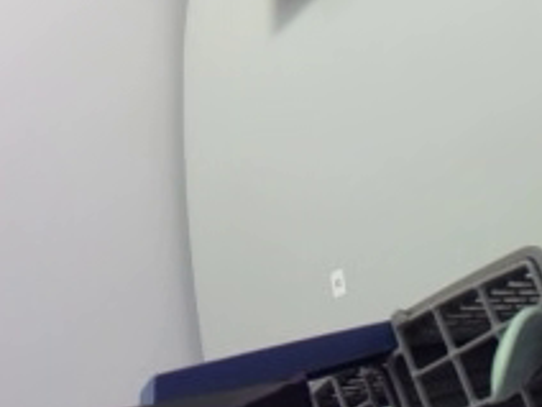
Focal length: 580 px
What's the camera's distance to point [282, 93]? Around 50.7 centimeters.
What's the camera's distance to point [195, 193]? Around 65.5 centimeters.
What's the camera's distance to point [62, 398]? Around 54.7 centimeters.
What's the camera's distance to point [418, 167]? Around 35.2 centimeters.
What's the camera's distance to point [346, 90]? Around 42.5 centimeters.
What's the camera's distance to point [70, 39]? Around 69.1 centimeters.
